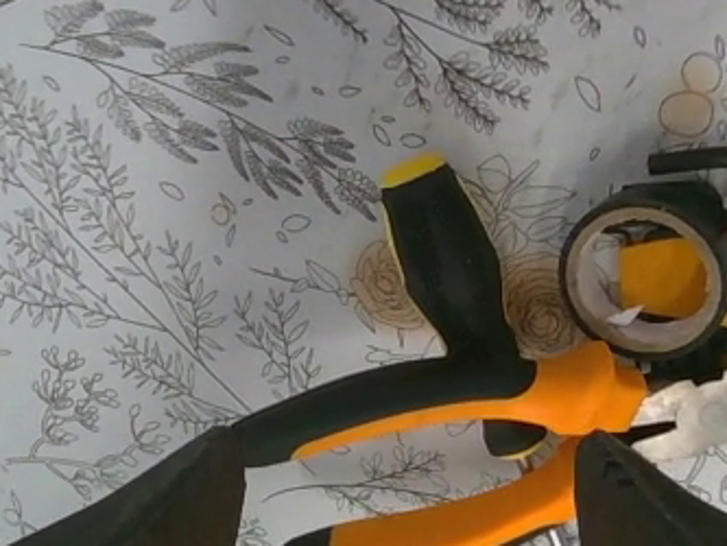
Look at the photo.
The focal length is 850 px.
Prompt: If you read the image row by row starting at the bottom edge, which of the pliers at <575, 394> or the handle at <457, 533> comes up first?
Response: The handle.

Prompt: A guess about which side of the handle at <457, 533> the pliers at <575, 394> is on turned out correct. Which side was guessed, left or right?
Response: Right.

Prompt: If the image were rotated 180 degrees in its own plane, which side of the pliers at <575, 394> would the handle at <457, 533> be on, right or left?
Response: Right.

